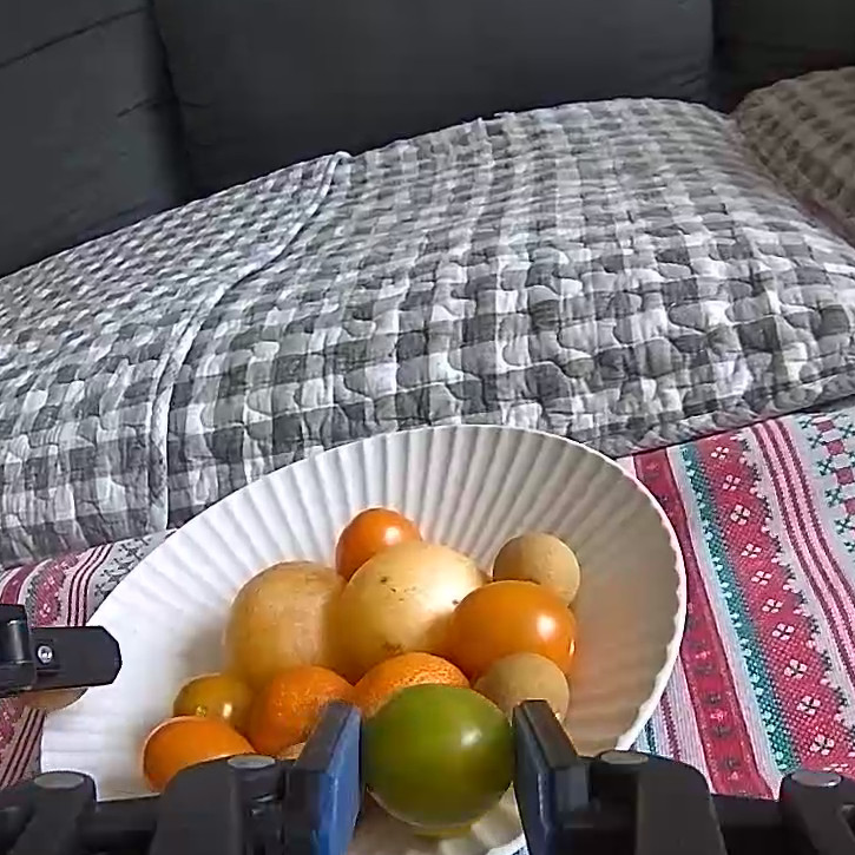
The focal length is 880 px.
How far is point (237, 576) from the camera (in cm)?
33.5
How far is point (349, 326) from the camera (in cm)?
41.8
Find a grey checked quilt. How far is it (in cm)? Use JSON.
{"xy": [622, 278], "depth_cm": 38.1}
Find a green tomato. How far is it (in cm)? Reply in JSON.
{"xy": [439, 747], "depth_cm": 19.8}
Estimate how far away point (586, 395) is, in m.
0.359
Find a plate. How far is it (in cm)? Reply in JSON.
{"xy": [478, 486], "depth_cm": 32.6}
